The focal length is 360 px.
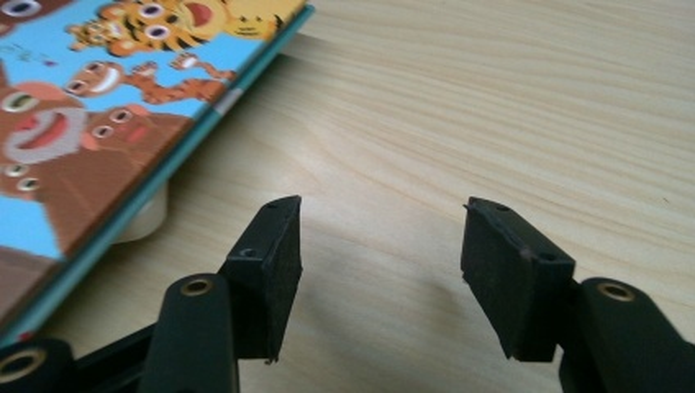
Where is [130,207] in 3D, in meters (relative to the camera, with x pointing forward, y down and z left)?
(0.097, 0.003, 0.059)

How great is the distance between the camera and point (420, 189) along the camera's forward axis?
0.443 feet

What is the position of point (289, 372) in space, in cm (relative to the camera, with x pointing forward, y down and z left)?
(10.0, 5.0, 1.6)

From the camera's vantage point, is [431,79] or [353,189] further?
[431,79]

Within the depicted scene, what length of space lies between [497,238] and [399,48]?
13.5cm

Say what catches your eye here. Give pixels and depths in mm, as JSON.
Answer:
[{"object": "animal book", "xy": [99, 105], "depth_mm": 108}]

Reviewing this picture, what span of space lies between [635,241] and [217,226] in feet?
0.485

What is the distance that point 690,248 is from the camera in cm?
12.5

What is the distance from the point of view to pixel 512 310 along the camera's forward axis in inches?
2.84

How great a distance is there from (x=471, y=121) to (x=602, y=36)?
110 millimetres

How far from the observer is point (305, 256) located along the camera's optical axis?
11.9 centimetres

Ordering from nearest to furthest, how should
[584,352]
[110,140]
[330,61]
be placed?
1. [584,352]
2. [110,140]
3. [330,61]

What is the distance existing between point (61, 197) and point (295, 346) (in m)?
0.074

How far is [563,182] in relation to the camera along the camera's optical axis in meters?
0.139

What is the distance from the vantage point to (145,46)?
0.125 meters

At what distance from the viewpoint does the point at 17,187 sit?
3.59 inches

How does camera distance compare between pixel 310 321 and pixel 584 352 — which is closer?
pixel 584 352

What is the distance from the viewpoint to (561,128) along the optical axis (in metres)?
0.155
